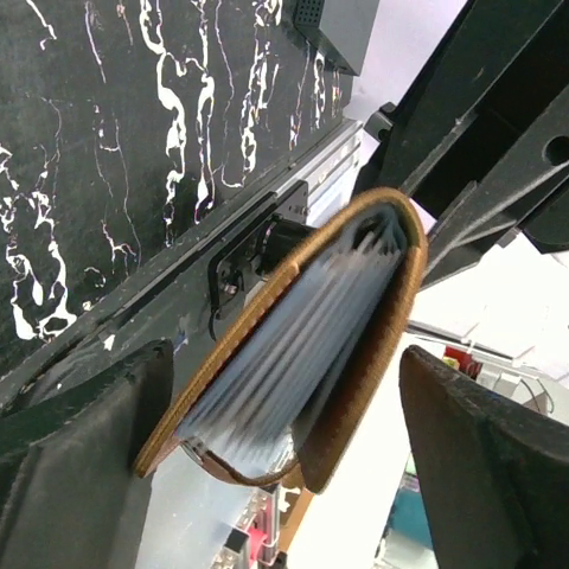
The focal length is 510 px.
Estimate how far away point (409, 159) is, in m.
0.165
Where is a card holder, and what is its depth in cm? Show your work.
Position in the image: (281, 388)
Edges: (223, 480), (415, 211)
Apparent size = √((415 − 223)² + (480 − 211)²) = 330 px
Actual size ≈ 8.0 cm
Distance = focal length × actual size / apparent size = 510 × 8.0 / 330 = 12.4 cm
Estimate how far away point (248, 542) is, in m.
0.802
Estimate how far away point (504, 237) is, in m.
0.205
